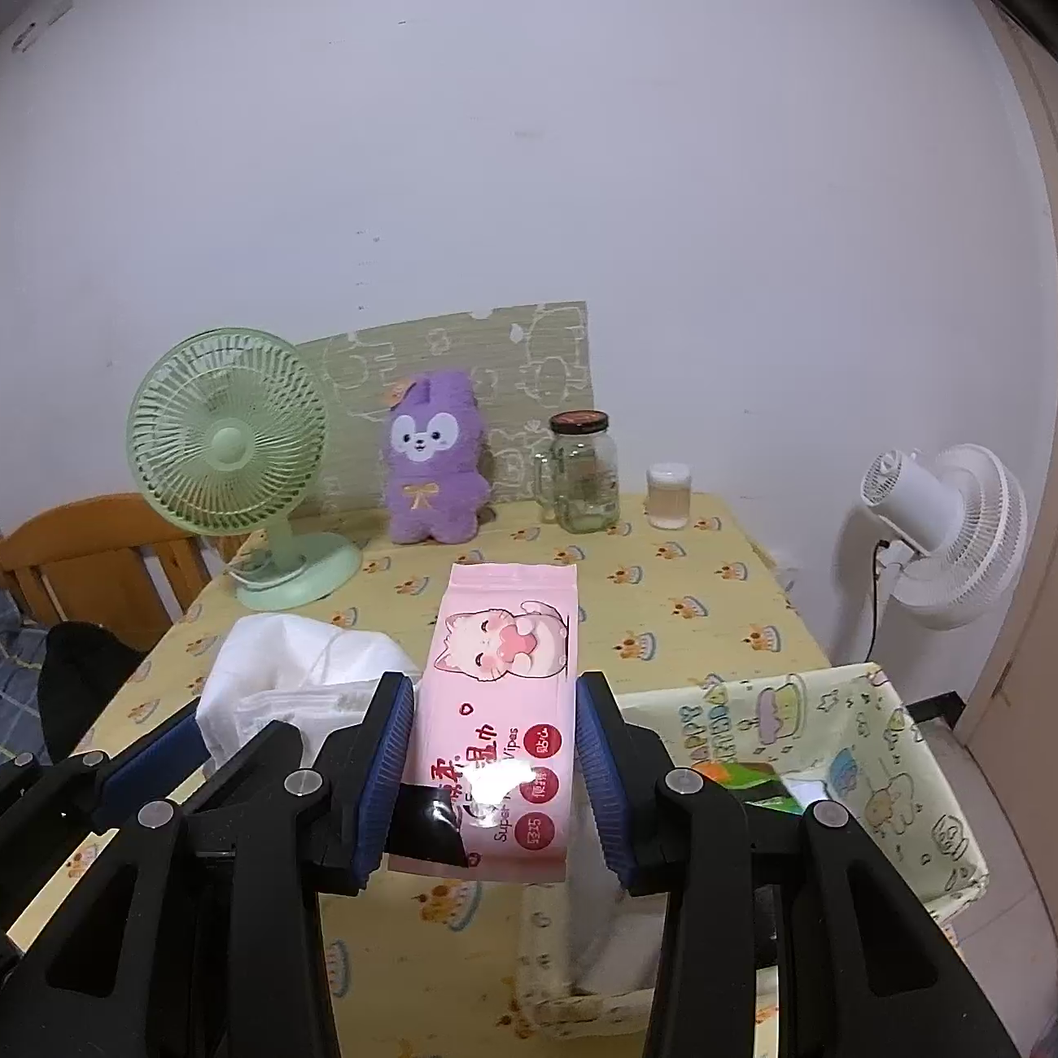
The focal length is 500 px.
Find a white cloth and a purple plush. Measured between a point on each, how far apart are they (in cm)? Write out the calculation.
White cloth: at (308, 674), depth ≈ 15.4 cm
Purple plush: at (439, 490), depth ≈ 61.0 cm
Gap across the image ≈ 12.3 cm
Depth gap = 61.0 − 15.4 = 45.6 cm
Straight-line distance = √(gap across the image² + depth gap²) = √(12.3² + 45.6²) = 47.2 cm
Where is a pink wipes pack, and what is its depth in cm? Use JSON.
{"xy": [493, 703], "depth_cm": 11.7}
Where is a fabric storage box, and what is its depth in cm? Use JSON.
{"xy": [837, 729], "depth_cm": 23.2}
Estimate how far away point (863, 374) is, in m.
0.577
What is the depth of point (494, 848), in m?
0.099
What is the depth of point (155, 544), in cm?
78.2
